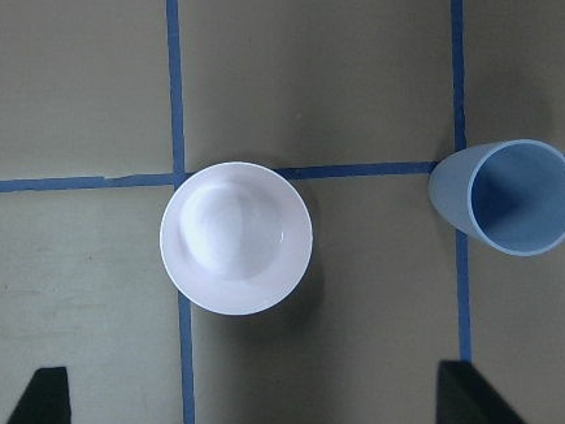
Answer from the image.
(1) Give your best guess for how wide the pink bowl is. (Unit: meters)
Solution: 0.122
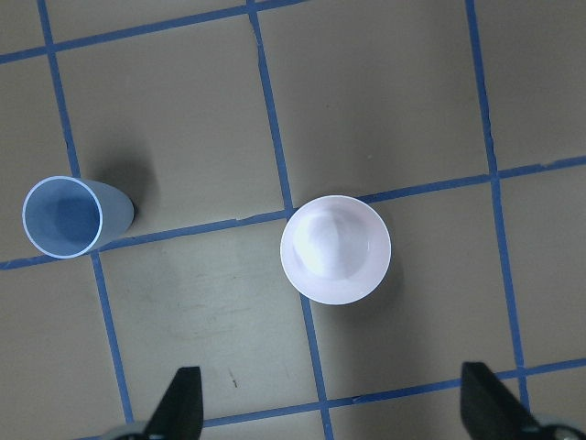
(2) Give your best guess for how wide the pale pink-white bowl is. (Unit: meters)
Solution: 0.123
